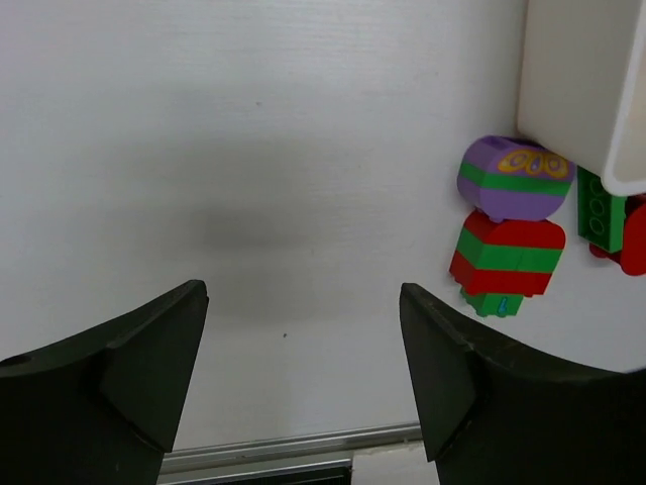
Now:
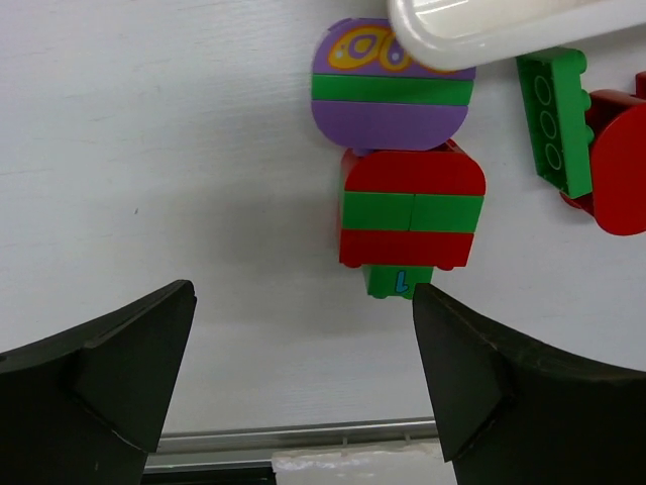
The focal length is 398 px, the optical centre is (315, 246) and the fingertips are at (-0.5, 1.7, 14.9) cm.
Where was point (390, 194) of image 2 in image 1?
[510, 247]
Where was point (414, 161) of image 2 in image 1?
[528, 227]
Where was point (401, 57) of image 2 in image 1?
[537, 167]
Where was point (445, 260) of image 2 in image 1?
[532, 290]
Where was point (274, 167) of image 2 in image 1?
[421, 223]
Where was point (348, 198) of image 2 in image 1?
[484, 248]
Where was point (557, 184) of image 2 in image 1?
[597, 242]
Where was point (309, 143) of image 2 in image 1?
[446, 208]
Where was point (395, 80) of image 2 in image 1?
[530, 180]
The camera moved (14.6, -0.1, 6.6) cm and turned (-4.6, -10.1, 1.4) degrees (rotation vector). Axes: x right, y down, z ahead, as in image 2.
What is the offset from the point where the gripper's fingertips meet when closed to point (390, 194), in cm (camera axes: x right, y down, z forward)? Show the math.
Match in image 1: (510, 247)
Lens distortion: small
With the camera's turn undone = (510, 247) rotated by (4.6, 10.1, -1.4) degrees = (607, 207)
Shift in x = 607 - 390 = 217 px
Pixels from centre = 607 - 315 = 292 px
Depth = (focal length * move right - pixels from centre * move ahead) / shift = (398 * 14.6 - 292 * 6.6) / 217 = (5810.8 - 1927.2) / 217 = 3883.6 / 217 = 17.9 cm
Right of the camera = (x - centre x) * depth / focal length = (390 - 315) * 17.9 / 398 = 3.4 cm
Down from the camera = (y - centre y) * depth / focal length = (194 - 246) * 17.9 / 398 = -2.3 cm
From the fingertips = (right, down, depth) - fingertips = (3.4, -2.3, 17.9) - (-0.5, 1.7, 14.9) = (3.9, -4.0, 3.0) cm
Would closing now pinch that exact spot? no
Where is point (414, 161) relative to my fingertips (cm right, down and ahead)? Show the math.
Match in image 1: (528, 227)
Lens distortion: small
With the camera's turn undone = (528, 227) rotated by (4.6, 10.1, -1.4) degrees = (630, 184)
Shift in x = 630 - 414 = 216 px
Pixels from centre = 630 - 315 = 315 px
Depth = (focal length * move right - pixels from centre * move ahead) / shift = (398 * 14.6 - 315 * 6.6) / 216 = (5810.8 - 2079) / 216 = 3731.8 / 216 = 17.3 cm
Right of the camera = (x - centre x) * depth / focal length = (414 - 315) * 17.3 / 398 = 4.3 cm
Down from the camera = (y - centre y) * depth / focal length = (161 - 246) * 17.3 / 398 = -3.7 cm
From the fingertips = (right, down, depth) - fingertips = (4.3, -3.7, 17.3) - (-0.5, 1.7, 14.9) = (4.8, -5.4, 2.4) cm
Would closing now pinch that exact spot? no
